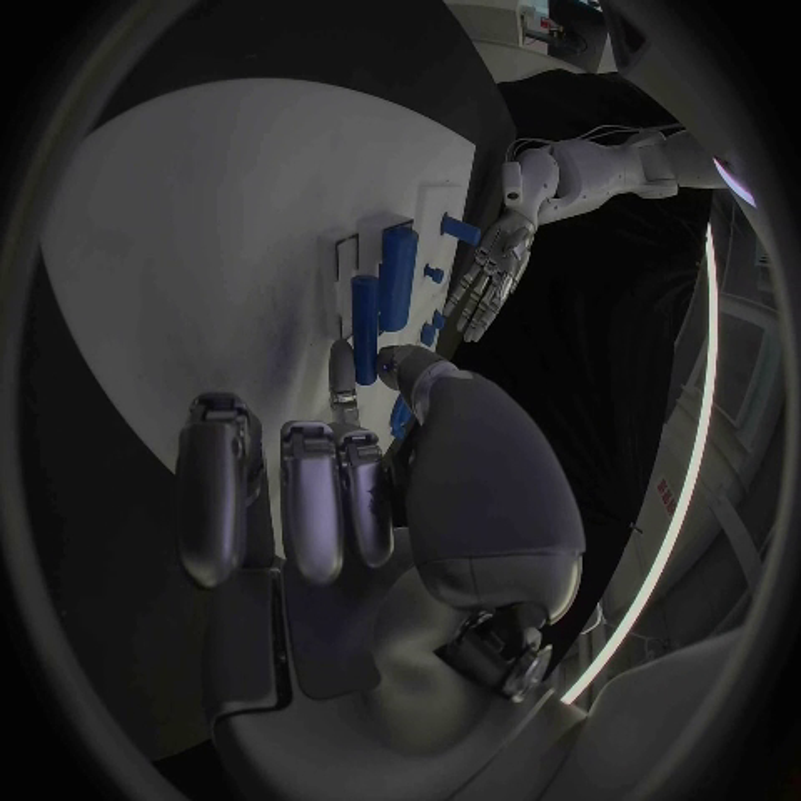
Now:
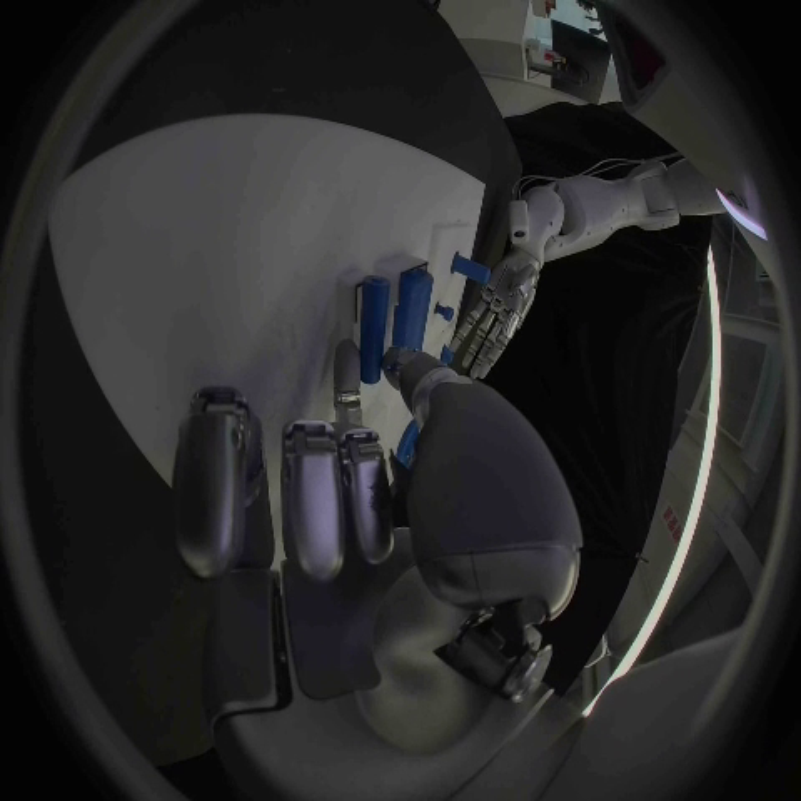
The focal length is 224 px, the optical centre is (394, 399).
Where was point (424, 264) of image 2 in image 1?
[409, 221]
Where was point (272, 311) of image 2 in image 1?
[252, 273]
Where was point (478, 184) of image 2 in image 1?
[468, 145]
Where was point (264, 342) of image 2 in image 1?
[245, 305]
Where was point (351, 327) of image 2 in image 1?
[333, 286]
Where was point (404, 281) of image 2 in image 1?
[388, 238]
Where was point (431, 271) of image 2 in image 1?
[417, 229]
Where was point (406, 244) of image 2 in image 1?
[390, 202]
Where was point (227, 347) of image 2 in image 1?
[208, 313]
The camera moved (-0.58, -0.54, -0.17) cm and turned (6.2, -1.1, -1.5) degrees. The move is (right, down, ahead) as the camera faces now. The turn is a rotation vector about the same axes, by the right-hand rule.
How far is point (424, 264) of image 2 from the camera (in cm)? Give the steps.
Same point in image 1: (409, 221)
Lens distortion: too large to triangulate
Depth by eye ≈ 15.3 cm
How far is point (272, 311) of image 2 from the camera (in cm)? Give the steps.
Same point in image 1: (252, 273)
Lens distortion: too large to triangulate
Depth by eye ≈ 8.8 cm
